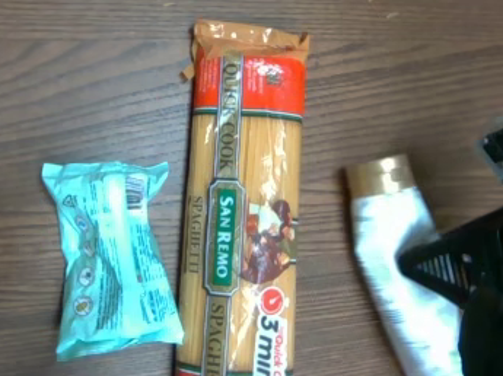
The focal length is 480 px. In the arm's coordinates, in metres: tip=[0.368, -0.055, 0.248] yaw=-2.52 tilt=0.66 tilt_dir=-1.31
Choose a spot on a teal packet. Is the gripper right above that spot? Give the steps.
Teal packet: at (120, 306)
Spot straight below the gripper: (110, 250)
Error right in the picture ≈ 0.007 m
Error up in the picture ≈ -0.036 m
Picture right, in the arm's axes = (cos(yaw), sin(yaw)) = (cos(-2.52), sin(-2.52)) = (-0.813, -0.582)
Picture up, in the arm's axes = (-sin(yaw), cos(yaw)) = (0.582, -0.813)
Move = error right · picture right + error up · picture up = 0.007 · (-0.813, -0.582) + (-0.036) · (0.582, -0.813) = (-0.027, 0.025) m
Target = tip + move = (0.368, -0.055) + (-0.027, 0.025) = (0.341, -0.030) m
Length of the move = √((-0.027)² + 0.025²) = 0.037 m
Lined up (within 0.02 m)? 0.037 ≥ 0.02, so no
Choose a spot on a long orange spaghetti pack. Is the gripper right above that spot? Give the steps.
Long orange spaghetti pack: at (234, 373)
Spot straight below the gripper: (110, 250)
Error right in the picture ≈ 0.082 m
Error up in the picture ≈ -0.080 m
Picture right, in the arm's axes = (cos(yaw), sin(yaw)) = (cos(-2.52), sin(-2.52)) = (-0.813, -0.582)
Picture up, in the arm's axes = (-sin(yaw), cos(yaw)) = (0.582, -0.813)
Move = error right · picture right + error up · picture up = 0.082 · (-0.813, -0.582) + (-0.080) · (0.582, -0.813) = (-0.113, 0.017) m
Target = tip + move = (0.368, -0.055) + (-0.113, 0.017) = (0.255, -0.038) m
Length of the move = √((-0.113)² + 0.017²) = 0.114 m
Lined up (within 0.02 m)? 0.114 ≥ 0.02, so no
